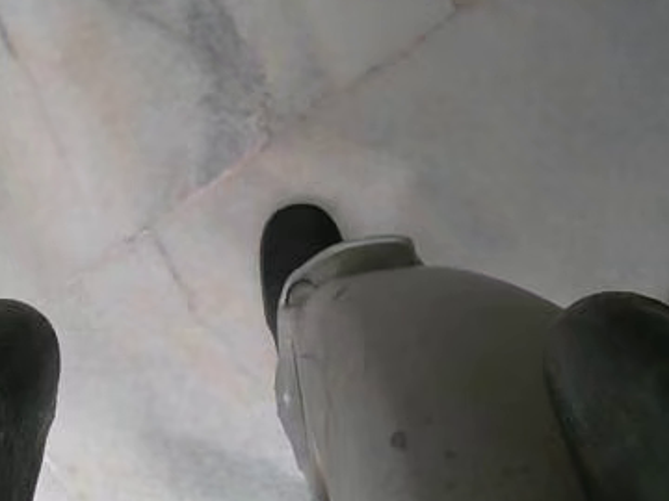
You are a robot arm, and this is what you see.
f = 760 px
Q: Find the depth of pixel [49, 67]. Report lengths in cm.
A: Roughly 56.3 centimeters
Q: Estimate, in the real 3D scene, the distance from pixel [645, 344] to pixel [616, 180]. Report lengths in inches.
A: Roughly 21.6 inches
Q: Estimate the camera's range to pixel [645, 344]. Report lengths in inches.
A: Roughly 3.5 inches
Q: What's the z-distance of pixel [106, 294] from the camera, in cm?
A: Roughly 57.9 centimeters
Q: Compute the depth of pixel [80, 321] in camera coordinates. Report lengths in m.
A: Roughly 0.579 meters
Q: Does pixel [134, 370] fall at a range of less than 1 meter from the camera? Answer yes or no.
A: Yes
